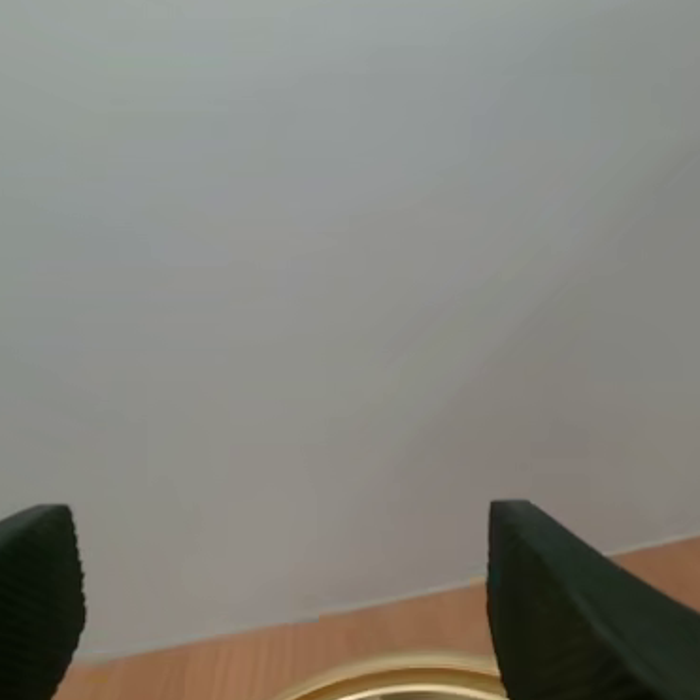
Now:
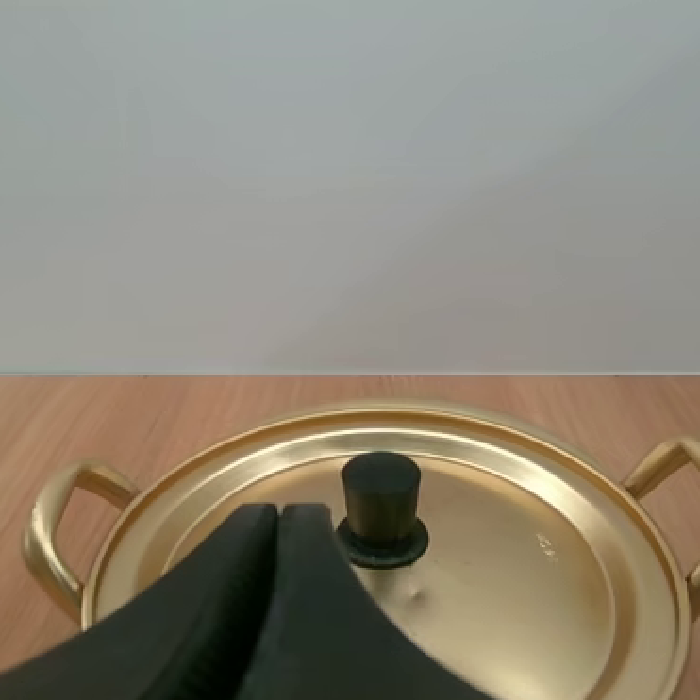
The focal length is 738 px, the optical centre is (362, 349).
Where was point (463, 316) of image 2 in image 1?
[431, 538]
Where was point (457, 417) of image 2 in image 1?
[435, 667]
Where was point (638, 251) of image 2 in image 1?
[573, 450]
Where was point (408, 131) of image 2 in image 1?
[345, 391]
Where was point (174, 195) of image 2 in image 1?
[147, 484]
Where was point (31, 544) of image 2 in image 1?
out of view
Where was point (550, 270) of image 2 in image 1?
[499, 482]
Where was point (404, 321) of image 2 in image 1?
[379, 554]
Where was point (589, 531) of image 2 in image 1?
out of view
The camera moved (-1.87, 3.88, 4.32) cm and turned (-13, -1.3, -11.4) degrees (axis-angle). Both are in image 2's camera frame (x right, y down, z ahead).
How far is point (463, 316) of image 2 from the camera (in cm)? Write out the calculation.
Match in image 1: (431, 538)
Lens distortion: small
With the camera's turn undone = (431, 538) rotated by (13, 1.3, 11.4) degrees = (424, 379)
Parallax in y = 379 - 316 = 63 px
Pixels from centre = 379 - 349 = 30 px
Depth = (focal length · move down - pixels from centre · move ahead) / parallax = (738 · 3.88 - 30 · 4.32) / 63 = (2863.44 - 129.6) / 63 = 2733.84 / 63 = 43.4 cm
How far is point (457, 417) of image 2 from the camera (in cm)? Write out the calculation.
Match in image 1: (435, 667)
Lens distortion: small
With the camera's turn undone = (435, 667) rotated by (13, 1.3, 11.4) degrees = (402, 494)
Parallax in y = 494 - 417 = 77 px
Pixels from centre = 494 - 349 = 145 px
Depth = (focal length · move down - pixels from centre · move ahead) / parallax = (738 · 3.88 - 145 · 4.32) / 77 = (2863.44 - 626.4) / 77 = 2237.04 / 77 = 29.1 cm
